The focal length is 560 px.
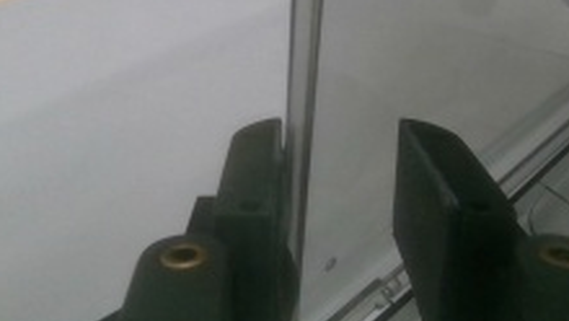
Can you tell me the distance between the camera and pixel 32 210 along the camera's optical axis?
0.19 metres

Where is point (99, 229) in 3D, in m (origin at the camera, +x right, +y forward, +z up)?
(-0.062, 0.190, -0.023)

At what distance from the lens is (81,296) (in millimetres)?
173

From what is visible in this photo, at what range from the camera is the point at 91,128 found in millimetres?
220

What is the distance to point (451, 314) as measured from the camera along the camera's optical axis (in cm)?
7.2

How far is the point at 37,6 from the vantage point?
0.876 ft

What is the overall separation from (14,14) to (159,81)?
0.08 metres

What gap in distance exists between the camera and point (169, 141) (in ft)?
0.72

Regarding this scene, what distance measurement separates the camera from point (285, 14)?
294 mm

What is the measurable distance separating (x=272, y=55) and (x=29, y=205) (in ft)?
0.42

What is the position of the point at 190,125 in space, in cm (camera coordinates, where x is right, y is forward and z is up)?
(-3.8, 22.8, 1.4)

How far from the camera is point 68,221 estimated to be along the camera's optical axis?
0.19 meters

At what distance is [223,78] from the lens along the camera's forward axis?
251 millimetres

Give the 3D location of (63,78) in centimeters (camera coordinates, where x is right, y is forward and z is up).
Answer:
(-9.3, 23.6, 3.5)
